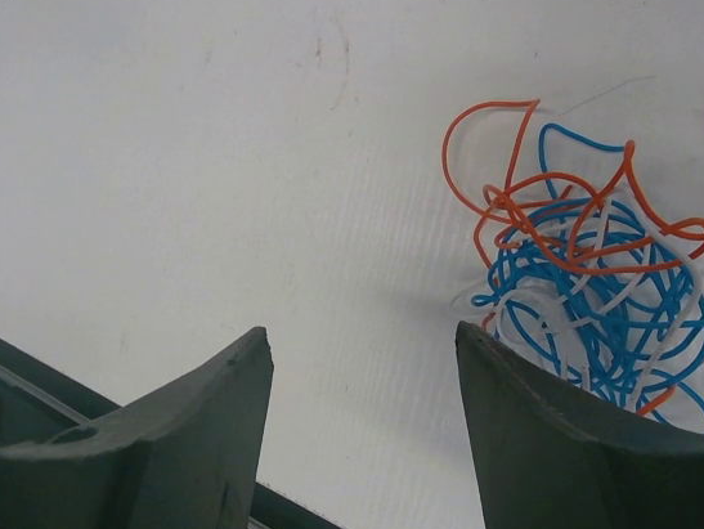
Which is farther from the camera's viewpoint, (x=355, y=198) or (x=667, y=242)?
(x=355, y=198)

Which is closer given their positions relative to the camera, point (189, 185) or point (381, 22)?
point (381, 22)

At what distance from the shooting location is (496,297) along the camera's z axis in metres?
0.203

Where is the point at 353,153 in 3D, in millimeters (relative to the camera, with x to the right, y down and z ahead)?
(1, -53, 242)

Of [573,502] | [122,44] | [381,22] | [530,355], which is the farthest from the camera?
[122,44]

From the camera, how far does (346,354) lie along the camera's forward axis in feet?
0.806

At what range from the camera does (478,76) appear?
0.210 metres

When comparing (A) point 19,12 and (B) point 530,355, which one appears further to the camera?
(A) point 19,12

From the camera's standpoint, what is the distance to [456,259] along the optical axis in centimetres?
21.7

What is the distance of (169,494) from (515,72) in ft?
0.638

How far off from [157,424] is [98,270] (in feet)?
0.994

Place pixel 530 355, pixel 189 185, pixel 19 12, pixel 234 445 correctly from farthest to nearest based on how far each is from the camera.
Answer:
pixel 19 12 → pixel 189 185 → pixel 530 355 → pixel 234 445

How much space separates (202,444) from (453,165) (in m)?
0.164

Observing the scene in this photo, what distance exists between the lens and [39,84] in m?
0.379

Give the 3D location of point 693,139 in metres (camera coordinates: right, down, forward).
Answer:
(0.119, -0.044, 0.171)

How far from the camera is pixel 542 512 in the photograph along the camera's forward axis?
7.7 cm

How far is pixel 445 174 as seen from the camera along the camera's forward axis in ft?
0.710

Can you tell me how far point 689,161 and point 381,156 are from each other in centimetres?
12.3

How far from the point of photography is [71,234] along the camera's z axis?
36.1cm

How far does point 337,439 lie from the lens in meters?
0.249

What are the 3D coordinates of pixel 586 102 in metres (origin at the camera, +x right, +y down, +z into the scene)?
(0.089, -0.062, 0.189)

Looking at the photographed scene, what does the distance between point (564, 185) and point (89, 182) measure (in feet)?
1.006

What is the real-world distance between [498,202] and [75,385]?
33.0cm
